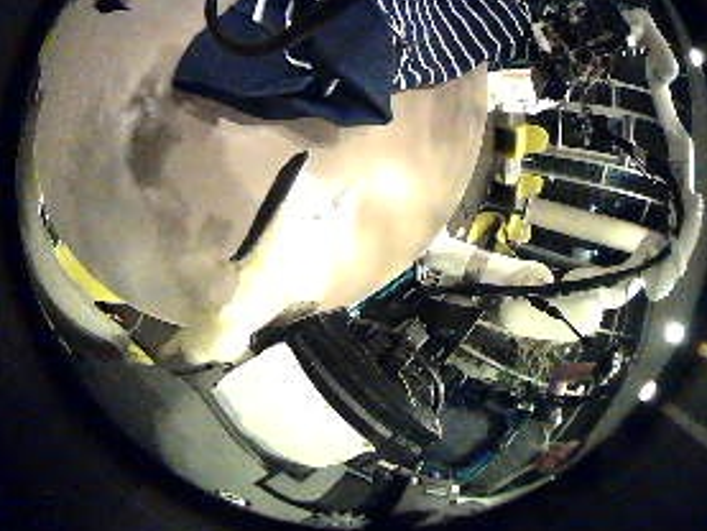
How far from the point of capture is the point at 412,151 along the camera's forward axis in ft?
0.769

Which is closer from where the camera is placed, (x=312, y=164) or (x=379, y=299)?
(x=312, y=164)

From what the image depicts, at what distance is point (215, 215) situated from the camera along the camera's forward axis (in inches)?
5.75

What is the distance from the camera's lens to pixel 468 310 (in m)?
0.460

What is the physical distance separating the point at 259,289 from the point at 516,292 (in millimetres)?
431

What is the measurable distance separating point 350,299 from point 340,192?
16.8cm

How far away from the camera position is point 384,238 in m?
0.286

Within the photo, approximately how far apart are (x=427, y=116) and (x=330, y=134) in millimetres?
176

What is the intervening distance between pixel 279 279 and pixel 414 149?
25.0 cm

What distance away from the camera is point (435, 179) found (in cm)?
29.8

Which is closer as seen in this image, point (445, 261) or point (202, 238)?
point (202, 238)

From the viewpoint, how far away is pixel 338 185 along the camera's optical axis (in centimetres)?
19.7

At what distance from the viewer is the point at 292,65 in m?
0.097

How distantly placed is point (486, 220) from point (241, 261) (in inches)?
118.82

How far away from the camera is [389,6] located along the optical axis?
8.0cm

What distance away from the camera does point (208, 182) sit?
0.128 m

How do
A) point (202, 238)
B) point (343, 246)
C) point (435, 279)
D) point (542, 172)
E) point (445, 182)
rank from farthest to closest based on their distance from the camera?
point (542, 172) > point (435, 279) > point (445, 182) > point (343, 246) > point (202, 238)

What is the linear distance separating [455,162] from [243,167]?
37.2 centimetres

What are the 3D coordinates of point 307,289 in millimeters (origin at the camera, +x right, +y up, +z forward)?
(-56, -32, 248)

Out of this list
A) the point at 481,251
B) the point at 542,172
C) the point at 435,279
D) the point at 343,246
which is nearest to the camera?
the point at 343,246

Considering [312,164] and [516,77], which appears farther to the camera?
[516,77]

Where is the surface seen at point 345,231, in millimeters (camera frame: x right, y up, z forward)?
(-10, 41, 236)

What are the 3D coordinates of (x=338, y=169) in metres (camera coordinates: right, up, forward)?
(-0.018, 0.099, 0.187)
